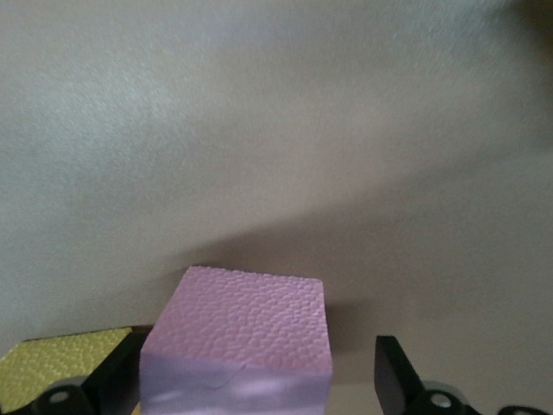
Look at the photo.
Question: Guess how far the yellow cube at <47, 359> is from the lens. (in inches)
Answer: Approximately 6.9 inches.

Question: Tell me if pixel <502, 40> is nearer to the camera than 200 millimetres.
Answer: Yep.

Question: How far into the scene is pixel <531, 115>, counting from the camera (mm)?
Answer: Approximately 142 millimetres.

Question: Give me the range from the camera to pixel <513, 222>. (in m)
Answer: Approximately 0.156 metres.

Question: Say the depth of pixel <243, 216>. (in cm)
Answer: Approximately 16.3 centimetres.

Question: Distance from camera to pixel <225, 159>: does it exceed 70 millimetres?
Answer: Yep.

